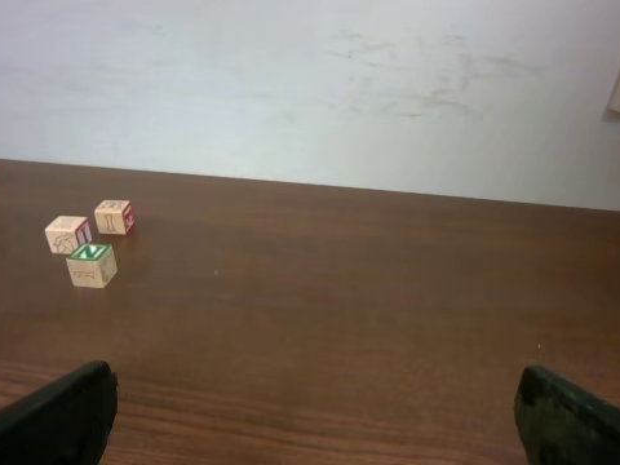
What's the camera's distance to the small pale box at (113, 220)? Give it in mm. I'd say 467 mm.
What's the camera's distance to point (212, 355)? Give it in mm. I'd say 327 mm.
What's the camera's distance to the white wall at (292, 78)? Give it in mm. I'd say 561 mm.
What's the camera's distance to point (310, 425)? Give it in mm. I'd say 279 mm.
What's the camera's distance to point (491, 225)? Give it in mm. I'd say 547 mm.
